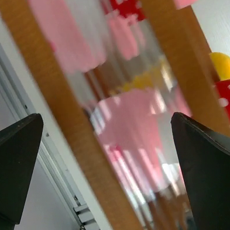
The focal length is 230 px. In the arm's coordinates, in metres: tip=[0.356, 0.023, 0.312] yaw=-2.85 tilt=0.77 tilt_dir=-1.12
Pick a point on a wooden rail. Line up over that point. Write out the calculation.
Wooden rail: at (52, 89)
Where the gripper would land: (108, 116)
Offset right in the picture ≈ -0.037 m
Offset up in the picture ≈ 0.018 m
Picture right, in the arm's axes = (cos(yaw), sin(yaw)) = (cos(-2.85), sin(-2.85)) = (-0.958, -0.287)
Picture up, in the arm's axes = (-sin(yaw), cos(yaw)) = (0.287, -0.958)
Move = offset right * picture right + offset up * picture up = -0.037 * (-0.958, -0.287) + 0.018 * (0.287, -0.958) = (0.041, -0.007) m
New position = tip + move = (0.356, 0.023) + (0.041, -0.007) = (0.397, 0.016) m
Length of the move = sqrt(0.041^2 + (-0.007)^2) = 0.042 m
Already lined up (within 0.02 m)? 0.042 >= 0.02, so no
